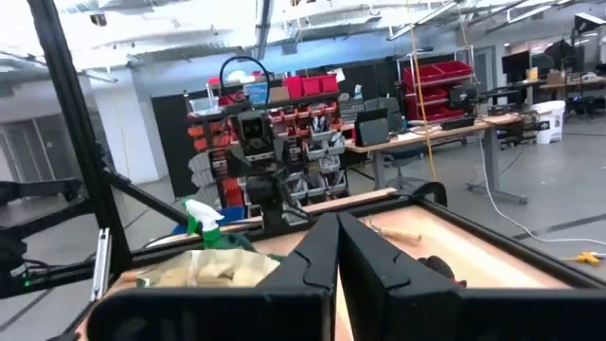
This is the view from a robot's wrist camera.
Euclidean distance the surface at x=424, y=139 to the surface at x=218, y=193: 184 cm
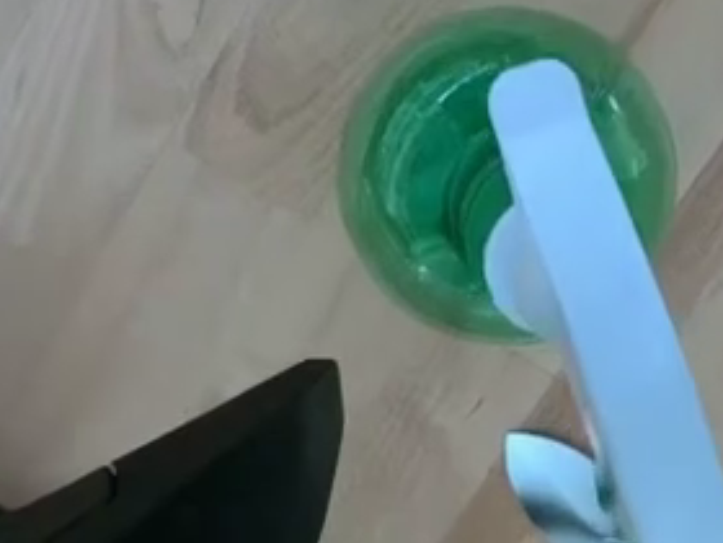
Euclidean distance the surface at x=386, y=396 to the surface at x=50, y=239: 11 cm
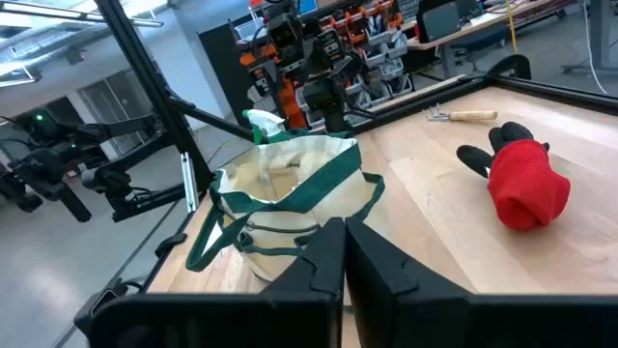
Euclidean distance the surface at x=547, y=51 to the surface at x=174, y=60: 524 cm
